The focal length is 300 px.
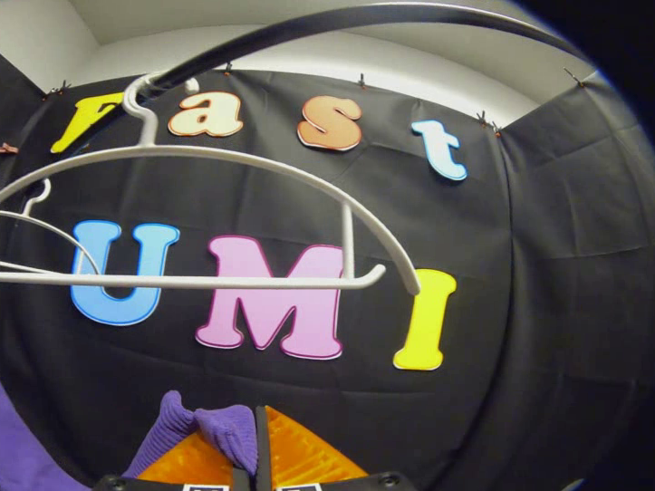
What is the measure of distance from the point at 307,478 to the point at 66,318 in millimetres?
808

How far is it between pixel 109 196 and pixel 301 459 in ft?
2.696

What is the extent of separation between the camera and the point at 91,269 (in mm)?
549

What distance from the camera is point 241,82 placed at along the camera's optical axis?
0.813 m

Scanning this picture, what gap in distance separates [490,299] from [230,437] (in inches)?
37.41

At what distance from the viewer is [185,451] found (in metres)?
0.073

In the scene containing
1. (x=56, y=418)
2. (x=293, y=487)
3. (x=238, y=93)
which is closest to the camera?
(x=293, y=487)

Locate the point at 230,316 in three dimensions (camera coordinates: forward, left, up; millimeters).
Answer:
(624, 220, -186)

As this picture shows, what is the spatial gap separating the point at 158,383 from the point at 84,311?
292 millimetres

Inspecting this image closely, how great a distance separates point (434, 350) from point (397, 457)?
0.390 m

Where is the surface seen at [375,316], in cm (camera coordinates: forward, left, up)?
(72.1, -12.9, -20.0)

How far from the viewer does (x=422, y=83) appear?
1.172 metres

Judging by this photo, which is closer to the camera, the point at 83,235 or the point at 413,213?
the point at 83,235

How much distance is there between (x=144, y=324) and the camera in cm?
56.9

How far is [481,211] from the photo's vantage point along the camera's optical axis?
35.42 inches

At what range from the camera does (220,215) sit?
68.2 centimetres

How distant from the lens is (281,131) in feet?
2.570

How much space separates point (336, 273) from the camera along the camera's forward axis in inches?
27.94

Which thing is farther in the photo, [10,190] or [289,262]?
[289,262]

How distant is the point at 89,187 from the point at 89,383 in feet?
2.066

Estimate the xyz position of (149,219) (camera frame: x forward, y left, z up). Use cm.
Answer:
(63.1, 44.1, 8.5)

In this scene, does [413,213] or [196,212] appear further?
[413,213]

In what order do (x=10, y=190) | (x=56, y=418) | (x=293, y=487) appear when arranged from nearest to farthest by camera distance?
(x=293, y=487), (x=10, y=190), (x=56, y=418)
